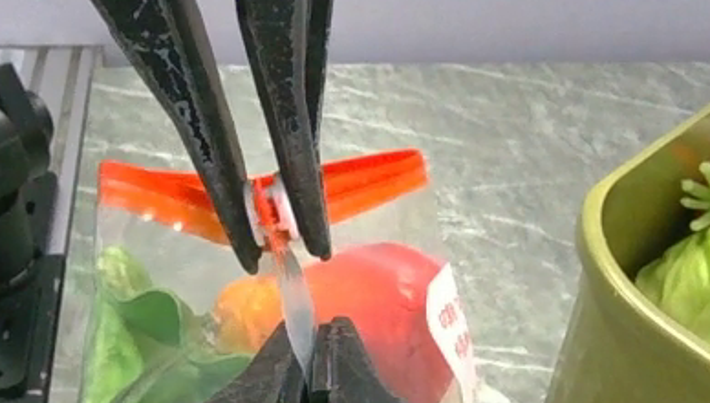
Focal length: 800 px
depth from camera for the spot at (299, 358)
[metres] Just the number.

0.123

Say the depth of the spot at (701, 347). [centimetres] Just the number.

29.7

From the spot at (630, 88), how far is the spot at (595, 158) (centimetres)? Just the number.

13.5

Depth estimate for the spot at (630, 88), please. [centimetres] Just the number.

78.2

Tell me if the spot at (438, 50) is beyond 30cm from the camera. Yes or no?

yes

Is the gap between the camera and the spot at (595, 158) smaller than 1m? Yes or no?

yes

